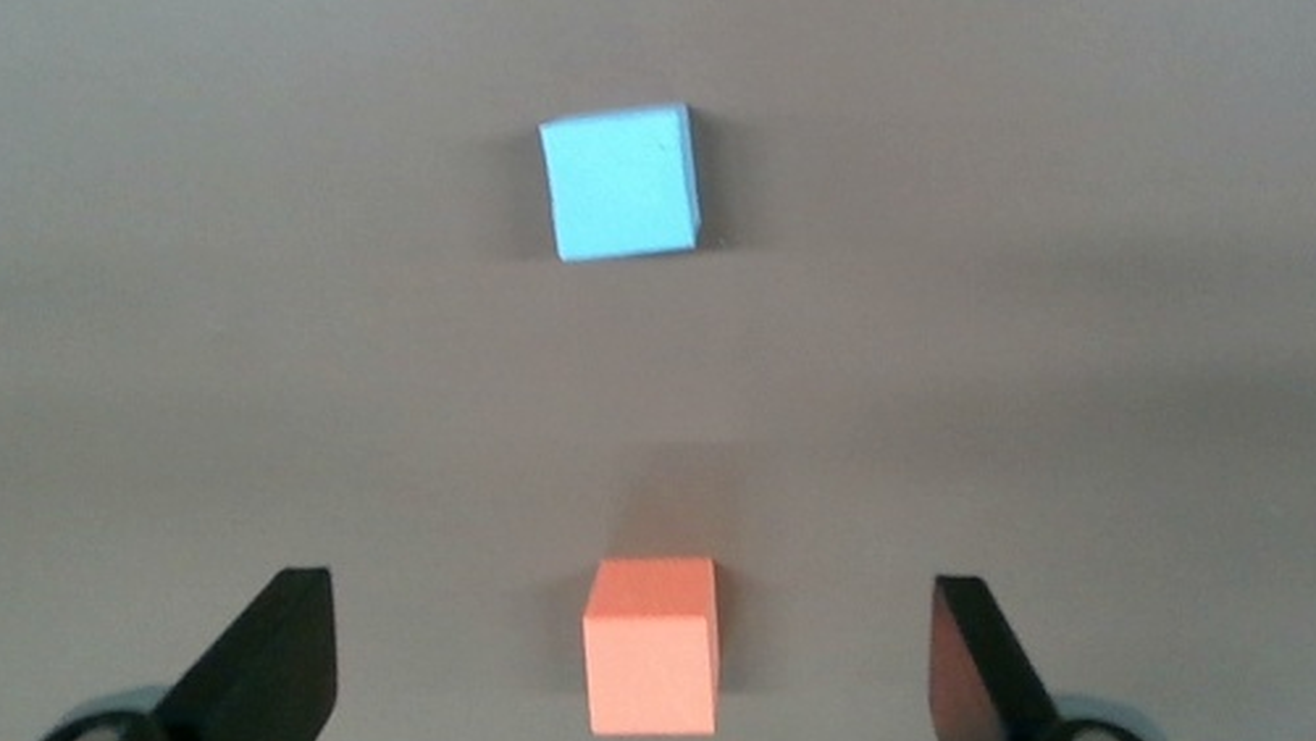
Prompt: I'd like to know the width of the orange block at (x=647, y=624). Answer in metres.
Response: I'd estimate 0.064 metres.

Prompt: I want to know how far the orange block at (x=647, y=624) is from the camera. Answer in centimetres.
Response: 49.2 centimetres.

